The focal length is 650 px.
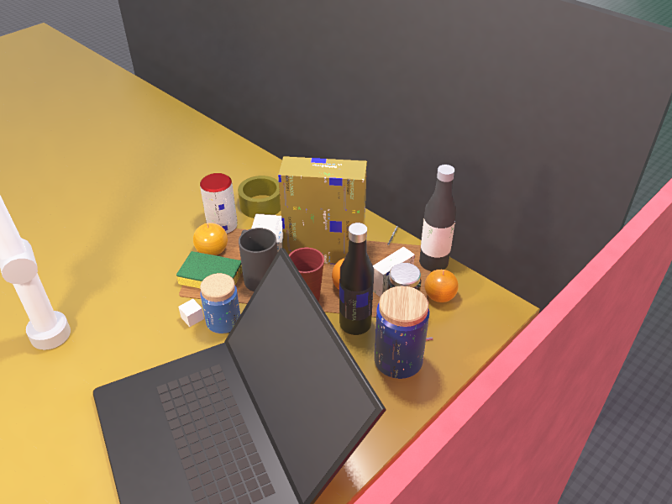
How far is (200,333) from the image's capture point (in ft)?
3.956

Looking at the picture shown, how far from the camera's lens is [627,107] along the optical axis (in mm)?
1243

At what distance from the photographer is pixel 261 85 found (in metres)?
2.042

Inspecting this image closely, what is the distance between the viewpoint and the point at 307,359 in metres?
0.990

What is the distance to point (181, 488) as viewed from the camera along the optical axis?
96.9 cm

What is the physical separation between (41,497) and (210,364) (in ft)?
1.064

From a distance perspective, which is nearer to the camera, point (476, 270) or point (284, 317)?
point (284, 317)

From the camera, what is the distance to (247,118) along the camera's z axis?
7.200 feet

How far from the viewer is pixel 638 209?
2669 millimetres

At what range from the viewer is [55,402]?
3.592 feet

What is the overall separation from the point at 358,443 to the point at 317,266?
43.0 centimetres

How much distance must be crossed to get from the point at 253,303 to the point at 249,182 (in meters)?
0.435

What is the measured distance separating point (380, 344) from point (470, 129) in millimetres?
676

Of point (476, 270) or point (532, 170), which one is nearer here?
point (532, 170)

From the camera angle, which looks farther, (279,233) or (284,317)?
(279,233)

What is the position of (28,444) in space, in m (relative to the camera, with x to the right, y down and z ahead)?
(-0.490, 0.307, 1.037)

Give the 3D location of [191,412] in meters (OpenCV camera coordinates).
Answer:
(-0.236, 0.262, 1.067)
